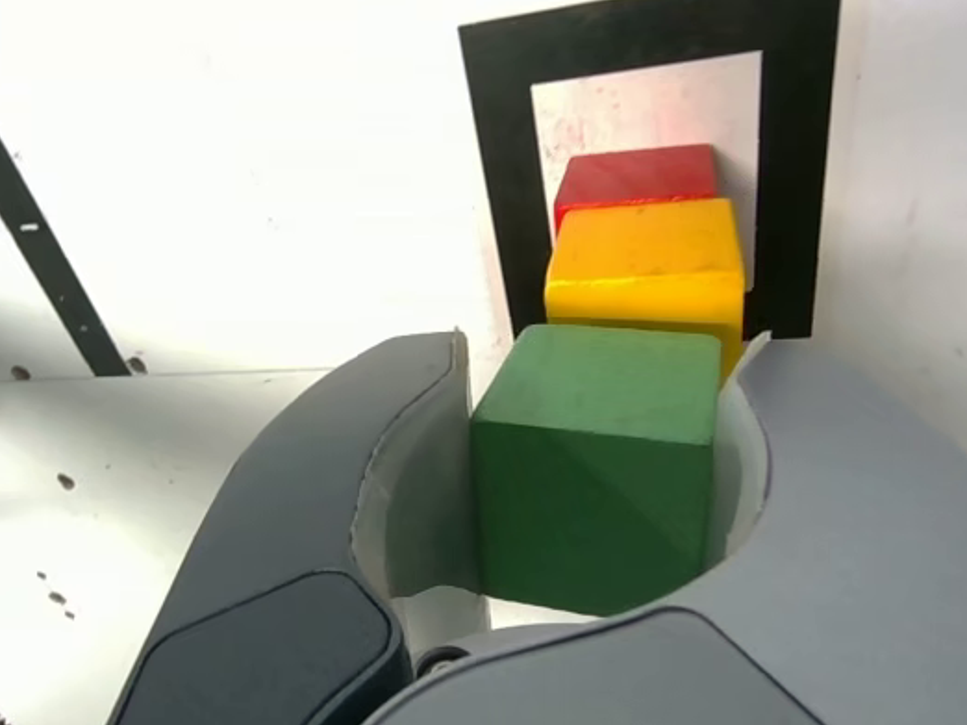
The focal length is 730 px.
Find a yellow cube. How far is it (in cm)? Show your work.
Location: (658, 266)
Endpoints: (545, 288), (743, 288)
Span in pixels = 743 - 545 = 198 px
Real span ≈ 4.0 cm
Distance = focal length * real span / span in pixels = 730 * 4.0 / 198 = 14.7 cm
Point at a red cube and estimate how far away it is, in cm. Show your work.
Location: (667, 173)
Endpoints: (557, 197), (712, 160)
Span in pixels = sqrt((712 - 557)^2 + (197 - 160)^2) = 159 px
Real span ≈ 4.3 cm
Distance = focal length * real span / span in pixels = 730 * 4.3 / 159 = 19.7 cm
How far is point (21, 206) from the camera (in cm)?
26.9
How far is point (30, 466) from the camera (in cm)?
36.5
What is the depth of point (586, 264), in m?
0.158
